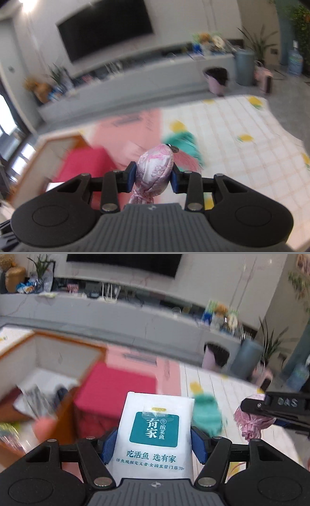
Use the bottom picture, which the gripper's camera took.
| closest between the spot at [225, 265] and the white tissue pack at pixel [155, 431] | The white tissue pack at pixel [155, 431]. |
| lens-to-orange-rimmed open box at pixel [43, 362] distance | 0.42 m. |
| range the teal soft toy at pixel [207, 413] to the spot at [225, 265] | 1.83 m. |
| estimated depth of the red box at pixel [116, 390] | 0.26 m. |
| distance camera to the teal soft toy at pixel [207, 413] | 0.41 m. |
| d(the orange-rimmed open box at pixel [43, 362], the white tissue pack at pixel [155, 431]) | 0.43 m. |
